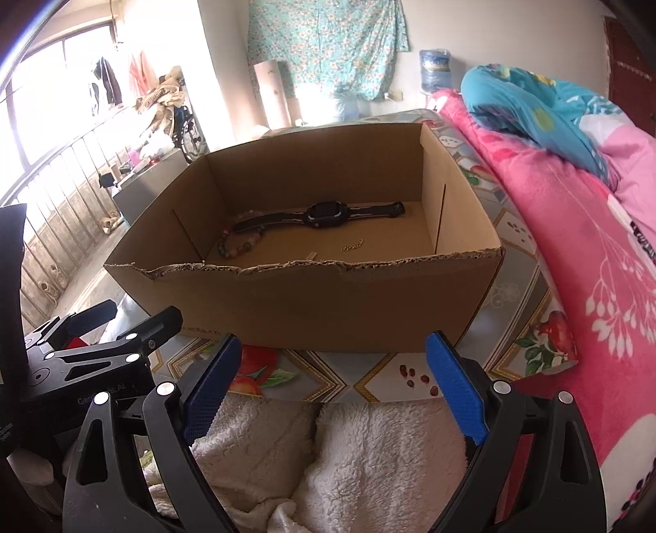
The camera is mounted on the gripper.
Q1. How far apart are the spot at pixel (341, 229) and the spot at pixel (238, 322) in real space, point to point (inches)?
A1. 7in

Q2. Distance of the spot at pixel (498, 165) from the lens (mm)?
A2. 366mm

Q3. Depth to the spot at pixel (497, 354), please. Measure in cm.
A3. 17cm

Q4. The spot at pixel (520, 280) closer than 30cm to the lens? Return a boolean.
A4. true

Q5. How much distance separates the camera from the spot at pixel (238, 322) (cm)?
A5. 18cm

